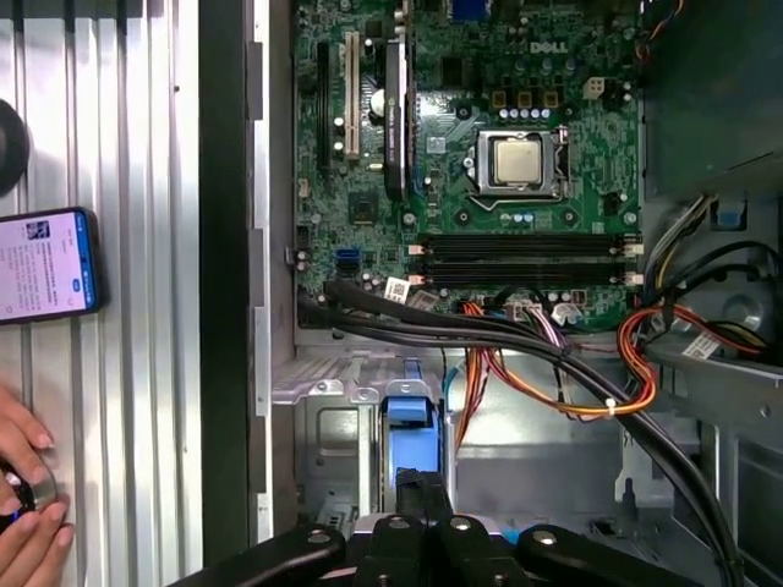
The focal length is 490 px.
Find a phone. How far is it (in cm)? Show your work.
Pixel: (50, 281)
Opposite edges: (42, 212), (53, 318)
Apparent size = √((53 - 42)² + (318 - 212)²) = 107 px
True size ≈ 7.9 cm
Depth = focal length × true size / apparent size = 490 × 7.9 / 107 = 36.2 cm
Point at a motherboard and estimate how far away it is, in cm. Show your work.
Pixel: (469, 127)
Opposite edges: (297, 165), (638, 165)
Apparent size = 638 - 297 = 341 px
True size ≈ 24.2 cm
Depth = focal length × true size / apparent size = 490 × 24.2 / 341 = 34.8 cm
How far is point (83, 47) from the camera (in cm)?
36.5
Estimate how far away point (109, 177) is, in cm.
36.5
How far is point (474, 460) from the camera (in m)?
0.36
